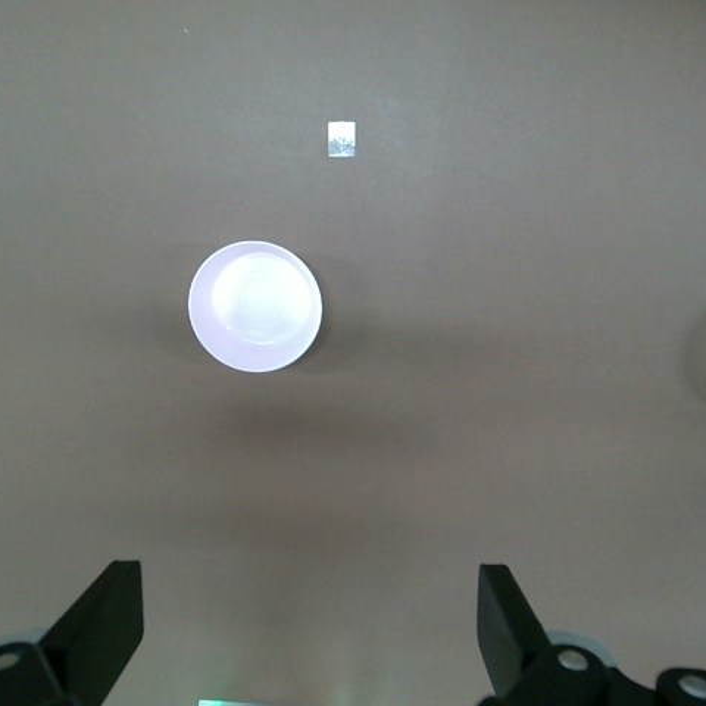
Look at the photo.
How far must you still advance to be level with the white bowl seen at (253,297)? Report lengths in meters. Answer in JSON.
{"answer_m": 0.400}
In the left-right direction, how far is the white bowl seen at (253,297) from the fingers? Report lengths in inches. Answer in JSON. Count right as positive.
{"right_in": -3.3}
